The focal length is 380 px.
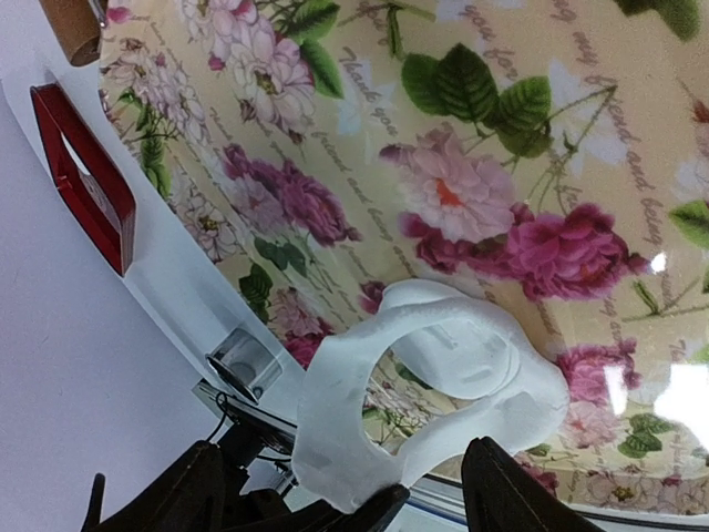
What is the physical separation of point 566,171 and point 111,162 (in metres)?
0.30

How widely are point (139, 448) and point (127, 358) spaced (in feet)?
0.57

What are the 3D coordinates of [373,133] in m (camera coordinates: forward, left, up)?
(0.097, -0.007, 0.035)

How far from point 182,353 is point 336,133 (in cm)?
66.0

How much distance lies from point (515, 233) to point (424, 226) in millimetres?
27

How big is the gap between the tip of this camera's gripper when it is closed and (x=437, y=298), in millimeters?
55

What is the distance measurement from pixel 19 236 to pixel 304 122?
2.254 feet

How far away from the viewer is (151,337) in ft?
2.10

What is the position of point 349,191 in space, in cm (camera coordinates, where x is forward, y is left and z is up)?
(11.6, -0.1, 2.3)

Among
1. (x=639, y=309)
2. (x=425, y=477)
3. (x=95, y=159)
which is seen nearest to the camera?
(x=639, y=309)

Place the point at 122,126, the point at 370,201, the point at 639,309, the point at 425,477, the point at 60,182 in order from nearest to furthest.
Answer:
the point at 639,309
the point at 370,201
the point at 122,126
the point at 425,477
the point at 60,182

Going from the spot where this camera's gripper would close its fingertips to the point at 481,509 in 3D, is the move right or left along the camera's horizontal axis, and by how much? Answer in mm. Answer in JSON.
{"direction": "right", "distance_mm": 26}

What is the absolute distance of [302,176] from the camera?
0.410 feet

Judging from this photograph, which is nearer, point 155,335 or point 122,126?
point 122,126

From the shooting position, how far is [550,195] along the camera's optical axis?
3.06 inches

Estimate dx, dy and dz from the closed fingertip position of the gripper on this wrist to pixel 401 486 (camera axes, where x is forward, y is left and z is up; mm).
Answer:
(24, -17, -26)

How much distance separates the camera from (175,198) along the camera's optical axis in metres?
0.18

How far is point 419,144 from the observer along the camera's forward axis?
91mm

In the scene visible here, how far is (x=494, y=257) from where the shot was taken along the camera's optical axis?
0.324 ft

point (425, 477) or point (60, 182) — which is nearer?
point (425, 477)

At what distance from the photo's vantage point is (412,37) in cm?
7.3

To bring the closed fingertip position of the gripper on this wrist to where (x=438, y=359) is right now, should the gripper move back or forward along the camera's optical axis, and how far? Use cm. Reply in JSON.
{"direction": "forward", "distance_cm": 4.2}

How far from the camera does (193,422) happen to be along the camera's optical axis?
0.67 m

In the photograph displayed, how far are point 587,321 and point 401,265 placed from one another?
2.41 inches

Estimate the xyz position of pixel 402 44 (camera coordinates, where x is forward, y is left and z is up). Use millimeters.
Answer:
(75, -13, 50)

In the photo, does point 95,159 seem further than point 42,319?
No

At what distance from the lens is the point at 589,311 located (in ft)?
0.29
